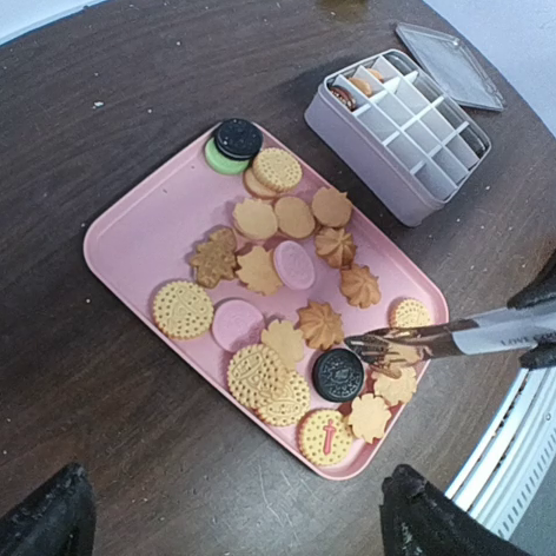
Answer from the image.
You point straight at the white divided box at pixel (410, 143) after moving 18 centimeters right and 7 centimeters up.
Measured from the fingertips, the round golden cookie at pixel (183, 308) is 22 centimeters away.
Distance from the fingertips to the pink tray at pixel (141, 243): 26 centimeters.
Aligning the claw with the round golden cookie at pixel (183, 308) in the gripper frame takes 4 centimeters left and 6 centimeters down.
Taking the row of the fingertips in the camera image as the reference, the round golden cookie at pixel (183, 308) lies above it.
